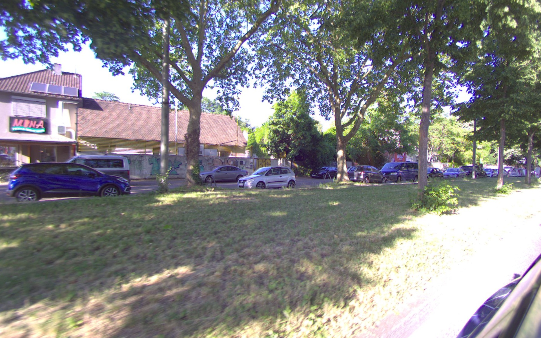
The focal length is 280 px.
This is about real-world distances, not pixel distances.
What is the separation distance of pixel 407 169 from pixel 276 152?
13.7 metres

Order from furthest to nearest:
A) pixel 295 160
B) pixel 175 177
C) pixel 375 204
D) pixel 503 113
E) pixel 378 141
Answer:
pixel 378 141, pixel 295 160, pixel 175 177, pixel 503 113, pixel 375 204

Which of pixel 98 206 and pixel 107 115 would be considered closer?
pixel 98 206

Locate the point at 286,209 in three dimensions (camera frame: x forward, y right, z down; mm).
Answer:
(7644, 532, 1143)

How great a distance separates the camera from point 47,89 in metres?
23.5

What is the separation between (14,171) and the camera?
33.5ft

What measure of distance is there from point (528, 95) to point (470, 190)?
192 inches

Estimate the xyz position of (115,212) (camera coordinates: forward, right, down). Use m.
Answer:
(6.66, -3.62, 1.07)

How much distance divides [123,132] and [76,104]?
4.67 m

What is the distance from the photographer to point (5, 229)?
512 cm

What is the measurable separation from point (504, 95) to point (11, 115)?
32.8m

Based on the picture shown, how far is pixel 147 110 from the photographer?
92.3ft

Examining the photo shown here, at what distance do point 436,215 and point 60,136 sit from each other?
27.8 metres

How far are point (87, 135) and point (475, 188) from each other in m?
27.7

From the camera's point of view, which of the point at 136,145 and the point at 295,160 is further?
the point at 295,160

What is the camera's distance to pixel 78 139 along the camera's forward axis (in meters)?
21.0

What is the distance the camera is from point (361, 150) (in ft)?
130

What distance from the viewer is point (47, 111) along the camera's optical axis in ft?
76.4

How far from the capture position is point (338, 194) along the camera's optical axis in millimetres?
11245

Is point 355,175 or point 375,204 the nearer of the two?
point 375,204

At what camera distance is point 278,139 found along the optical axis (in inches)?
1350

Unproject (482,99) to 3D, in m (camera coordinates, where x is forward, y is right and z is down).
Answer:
(15.53, 11.98, -3.54)

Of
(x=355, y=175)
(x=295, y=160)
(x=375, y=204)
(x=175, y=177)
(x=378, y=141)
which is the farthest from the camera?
(x=378, y=141)
